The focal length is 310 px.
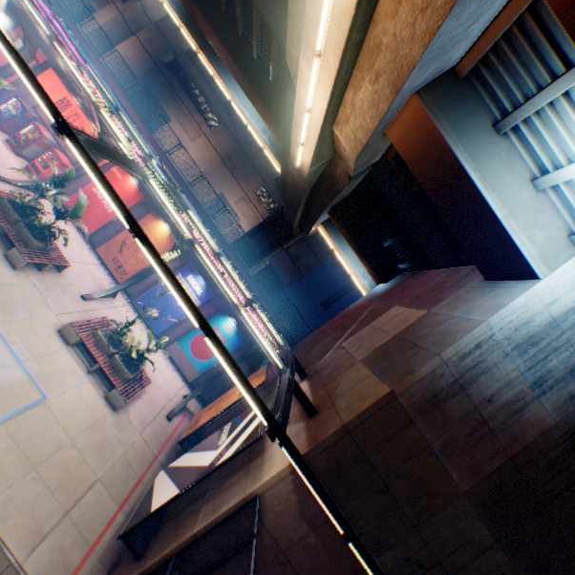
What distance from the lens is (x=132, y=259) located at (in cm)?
1910

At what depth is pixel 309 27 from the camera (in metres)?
7.34

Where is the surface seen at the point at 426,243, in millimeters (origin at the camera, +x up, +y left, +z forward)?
(2310, -7178, 15683)

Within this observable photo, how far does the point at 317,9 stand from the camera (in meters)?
6.69

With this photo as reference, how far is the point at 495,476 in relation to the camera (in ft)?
25.9

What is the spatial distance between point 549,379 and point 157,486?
37.6 feet

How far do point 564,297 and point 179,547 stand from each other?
11.6 meters

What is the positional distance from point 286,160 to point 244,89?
6.13 meters

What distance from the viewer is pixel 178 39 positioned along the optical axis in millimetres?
39549

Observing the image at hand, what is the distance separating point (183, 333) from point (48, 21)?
596 inches

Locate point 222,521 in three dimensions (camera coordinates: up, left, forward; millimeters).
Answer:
(-5669, 1581, 7528)

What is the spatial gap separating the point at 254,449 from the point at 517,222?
9.90 m

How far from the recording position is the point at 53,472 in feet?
28.7

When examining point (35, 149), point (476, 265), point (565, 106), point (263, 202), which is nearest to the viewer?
point (565, 106)

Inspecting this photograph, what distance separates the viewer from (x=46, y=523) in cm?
782

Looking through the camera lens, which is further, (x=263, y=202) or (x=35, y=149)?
(x=263, y=202)

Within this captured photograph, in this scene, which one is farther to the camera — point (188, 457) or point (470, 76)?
point (188, 457)

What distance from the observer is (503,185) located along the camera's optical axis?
310 inches

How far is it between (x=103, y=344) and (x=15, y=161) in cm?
1299

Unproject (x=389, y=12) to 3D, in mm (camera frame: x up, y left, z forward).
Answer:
(5425, -2009, 5911)

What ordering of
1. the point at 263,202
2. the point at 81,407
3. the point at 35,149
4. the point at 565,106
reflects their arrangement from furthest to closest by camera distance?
the point at 263,202, the point at 35,149, the point at 81,407, the point at 565,106

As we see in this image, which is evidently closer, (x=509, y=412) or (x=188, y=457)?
(x=509, y=412)

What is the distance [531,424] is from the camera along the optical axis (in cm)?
791
